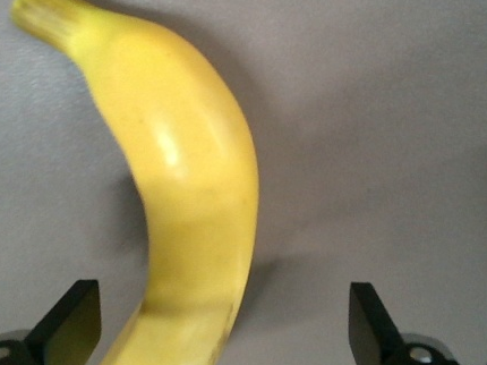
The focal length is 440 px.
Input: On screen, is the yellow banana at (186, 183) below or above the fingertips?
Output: Above.
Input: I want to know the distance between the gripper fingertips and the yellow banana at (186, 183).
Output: 6.1 cm.
